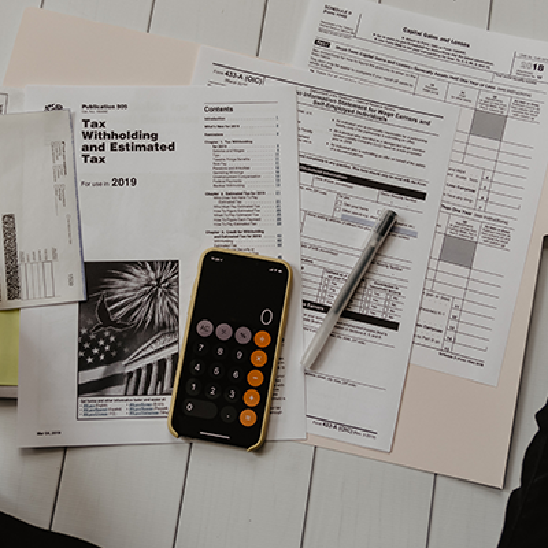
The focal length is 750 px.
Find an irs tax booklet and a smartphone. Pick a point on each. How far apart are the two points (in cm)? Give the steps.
Irs tax booklet: at (155, 254), depth ~ 57.8 cm
Smartphone: at (230, 348), depth ~ 57.0 cm
Offset across the image ~ 9.2 cm
Depth offset = 57.8 - 57.0 = 0.8 cm
Straight-line distance = sqrt(offset across the image**2 + depth offset**2) = sqrt(9.2**2 + 0.8**2) = 9.2 cm
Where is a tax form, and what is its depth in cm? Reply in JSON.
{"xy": [337, 229], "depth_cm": 58.9}
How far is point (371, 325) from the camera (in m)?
0.581
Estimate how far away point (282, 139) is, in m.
0.591
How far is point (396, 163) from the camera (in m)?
0.594
